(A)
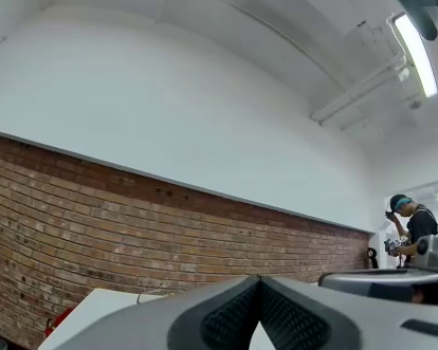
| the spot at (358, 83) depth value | 1.31 m |
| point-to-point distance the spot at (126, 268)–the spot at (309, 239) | 1.63 m |
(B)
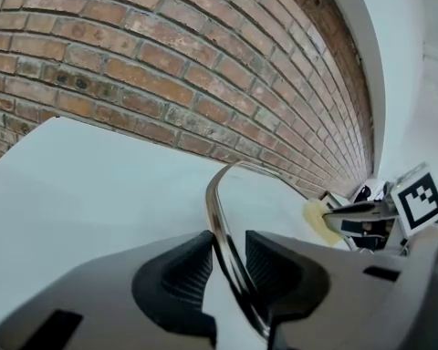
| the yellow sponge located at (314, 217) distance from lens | 0.22 m |
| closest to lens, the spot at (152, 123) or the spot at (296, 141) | The spot at (152, 123) |
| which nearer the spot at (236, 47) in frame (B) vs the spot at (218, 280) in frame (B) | The spot at (218, 280) in frame (B) |
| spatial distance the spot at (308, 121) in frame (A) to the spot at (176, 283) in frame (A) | 2.25 m |
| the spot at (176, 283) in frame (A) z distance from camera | 0.91 m |
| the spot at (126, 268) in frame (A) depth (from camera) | 0.86 m |
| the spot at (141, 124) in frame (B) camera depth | 0.34 m |
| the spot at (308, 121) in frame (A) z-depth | 1.87 m |
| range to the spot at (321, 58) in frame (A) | 1.57 m |
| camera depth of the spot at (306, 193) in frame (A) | 1.42 m |
